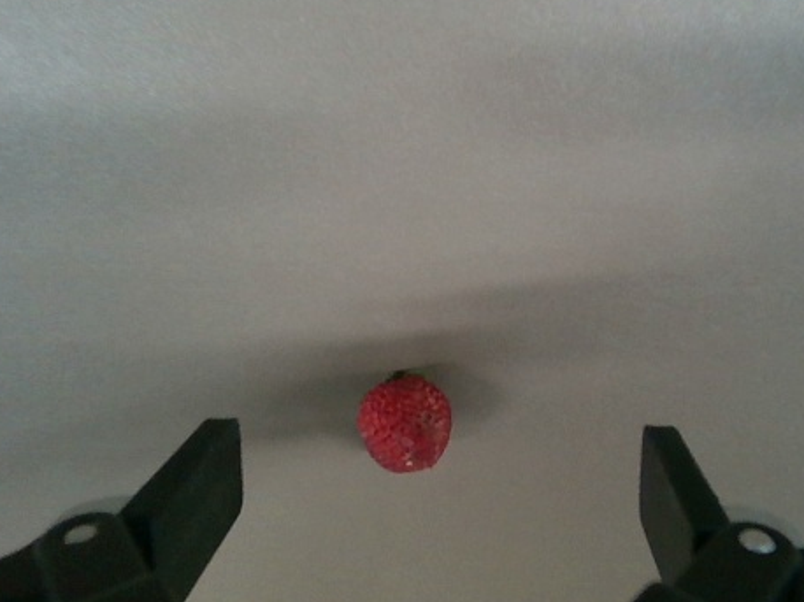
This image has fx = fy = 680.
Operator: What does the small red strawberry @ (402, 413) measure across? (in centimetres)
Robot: 2.9 centimetres
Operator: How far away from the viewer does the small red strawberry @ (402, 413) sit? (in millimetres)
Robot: 211 millimetres
